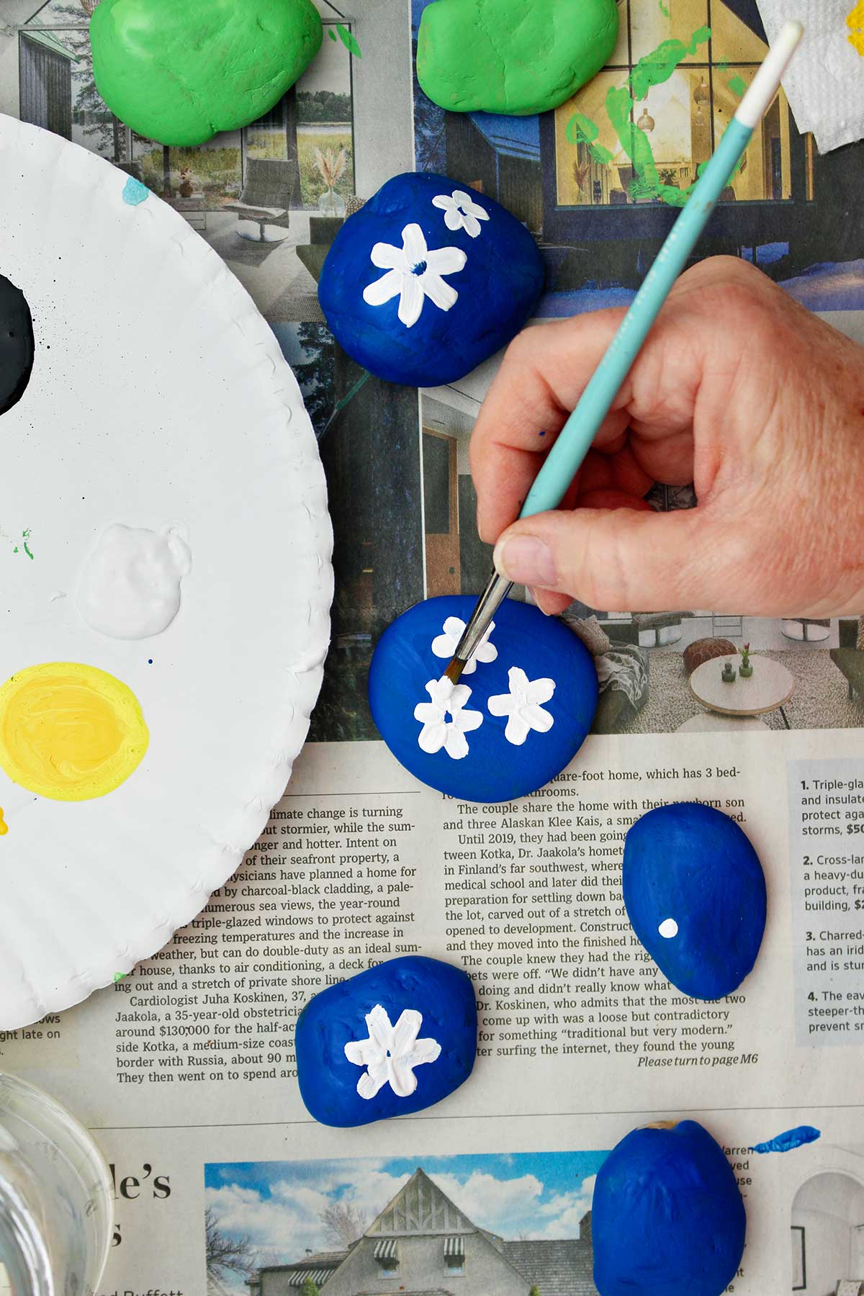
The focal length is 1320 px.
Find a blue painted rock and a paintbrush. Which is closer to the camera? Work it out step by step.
Blue painted rock: pixel (486, 704), depth ≈ 35.5 cm
Paintbrush: pixel (636, 323), depth ≈ 28.8 cm
Compare the depths: 28.8 < 35.5
Closer to the camera: paintbrush
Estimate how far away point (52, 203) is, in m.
0.35
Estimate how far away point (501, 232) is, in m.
0.35
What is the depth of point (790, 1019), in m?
0.37
